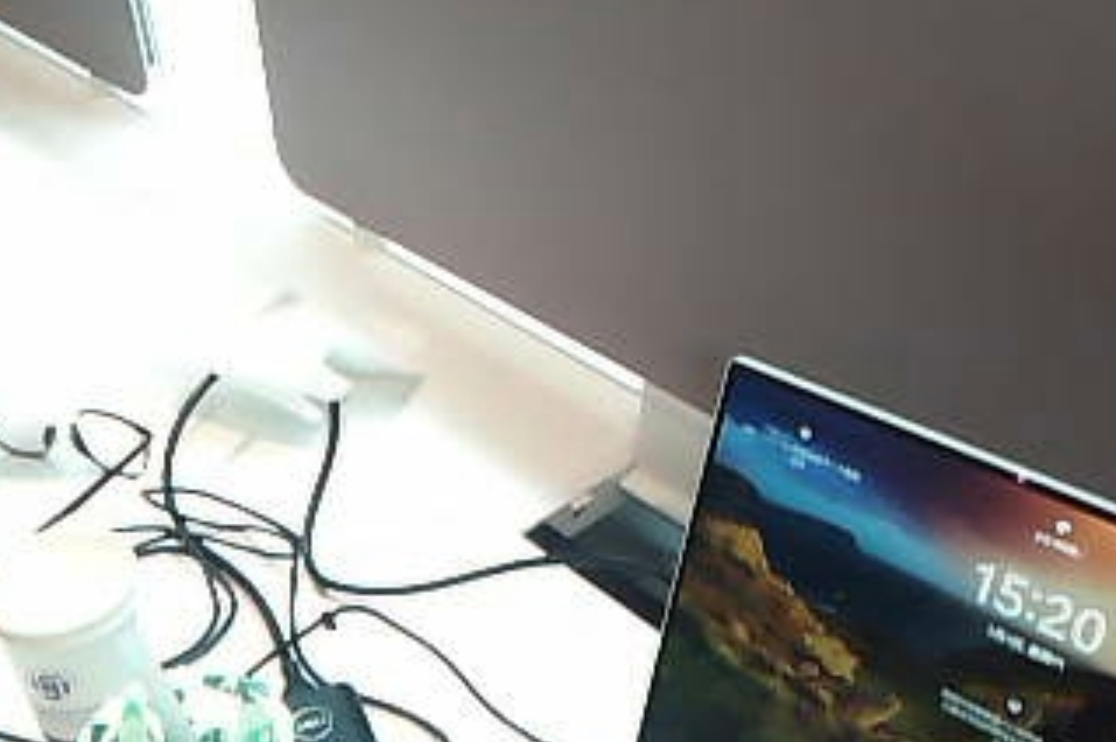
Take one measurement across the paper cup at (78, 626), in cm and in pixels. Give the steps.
Physical span ≈ 6.3 cm
Endpoints: (13, 660), (135, 597)
Apparent span = √((135 − 13)² + (660 − 597)²) = 137 px
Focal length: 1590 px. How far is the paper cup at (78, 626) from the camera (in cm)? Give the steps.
Distance = focal length × physical span / apparent span = 1590 × 6.3 / 137 = 73.1 cm
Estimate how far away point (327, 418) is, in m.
0.992
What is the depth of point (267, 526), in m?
0.911
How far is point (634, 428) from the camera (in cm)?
96.0
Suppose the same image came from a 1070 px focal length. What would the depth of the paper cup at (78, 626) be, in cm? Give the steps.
Distance = focal length × physical span / apparent span = 1070 × 6.3 / 137 = 49.2 cm
